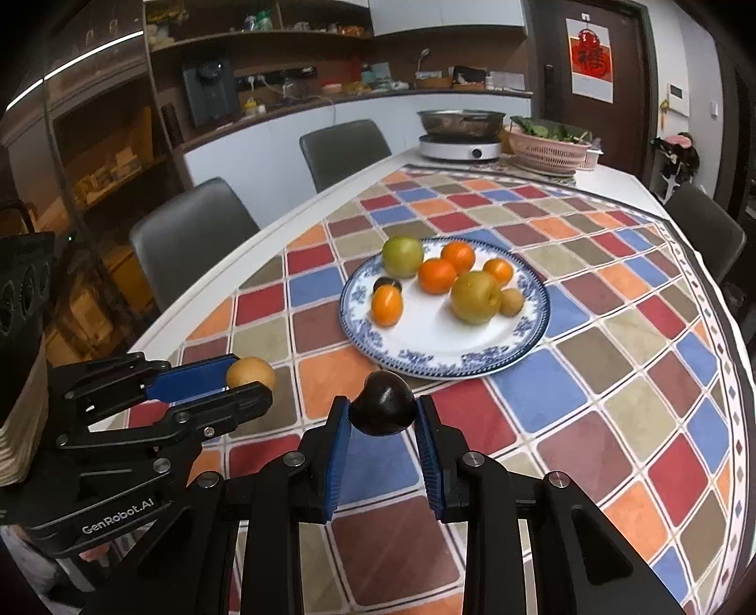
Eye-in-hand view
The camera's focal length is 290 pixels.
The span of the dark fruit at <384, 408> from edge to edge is 2.3 centimetres.
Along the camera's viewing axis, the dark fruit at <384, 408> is 10.6 centimetres out.
